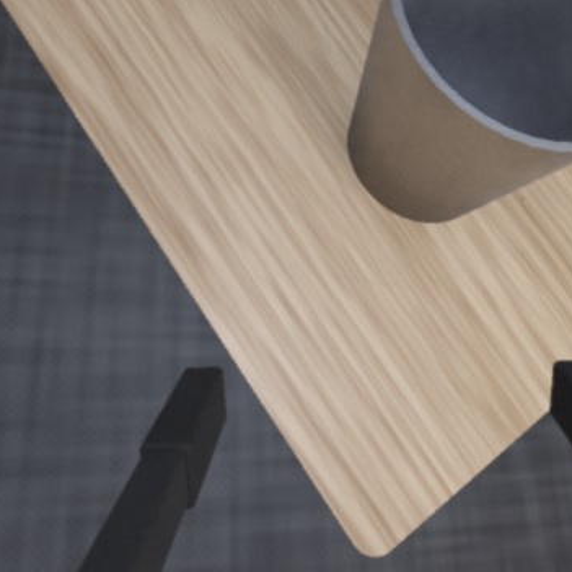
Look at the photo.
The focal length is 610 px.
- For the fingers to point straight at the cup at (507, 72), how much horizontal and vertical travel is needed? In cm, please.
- 5.5 centimeters to the right and 7.8 centimeters up
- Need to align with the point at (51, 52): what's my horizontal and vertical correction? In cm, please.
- 11.7 centimeters to the left and 8.4 centimeters up
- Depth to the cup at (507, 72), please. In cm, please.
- 24.1 centimeters
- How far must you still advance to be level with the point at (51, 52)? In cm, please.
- 10.1 centimeters
